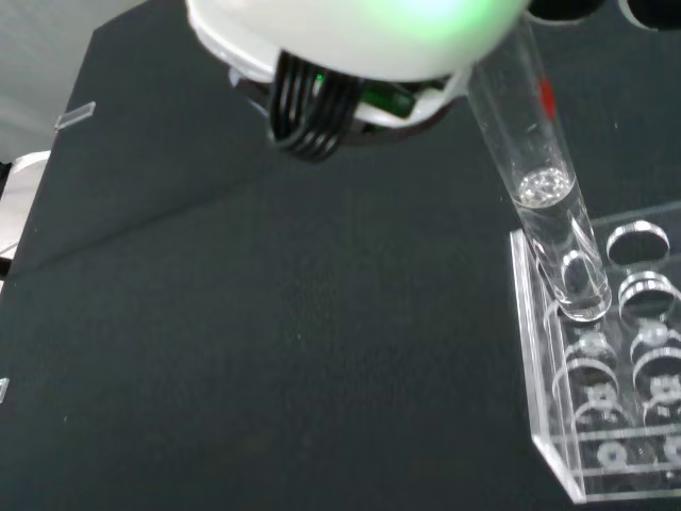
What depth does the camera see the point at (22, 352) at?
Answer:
Its depth is about 0.471 metres.
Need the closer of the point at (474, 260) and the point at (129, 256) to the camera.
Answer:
Pretty sure it's the point at (474, 260).
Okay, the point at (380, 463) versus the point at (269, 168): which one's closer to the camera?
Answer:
the point at (380, 463)
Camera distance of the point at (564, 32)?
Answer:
Depth: 0.399 metres.
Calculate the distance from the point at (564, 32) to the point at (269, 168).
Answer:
About 0.209 metres.
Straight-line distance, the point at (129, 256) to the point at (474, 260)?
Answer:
It's about 0.262 metres.
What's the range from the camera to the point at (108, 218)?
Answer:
0.515 metres from the camera.
